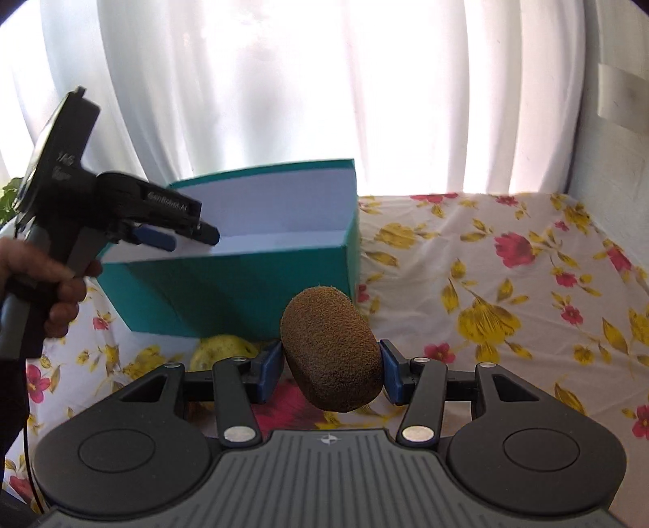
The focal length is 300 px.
Camera-to-fuzzy brown kiwi seen at (x=330, y=349) range (centimeters)? Digits only.
11.7
Identify the one closer to the camera: the floral cloth seen at (x=506, y=293) or the spot at pixel (x=85, y=232).
spot at pixel (x=85, y=232)
Checking: how far is the yellow fruit seen at (x=223, y=349) from my camera right now (centimeters)? Digits only.
21.7
Depth check: which is nearer the camera, the spot at pixel (x=492, y=150) or the box seen at (x=243, y=296)?
box seen at (x=243, y=296)
Distance from camera: which is greater, the spot at pixel (x=495, y=361) or the spot at pixel (x=380, y=316)?
spot at pixel (x=380, y=316)
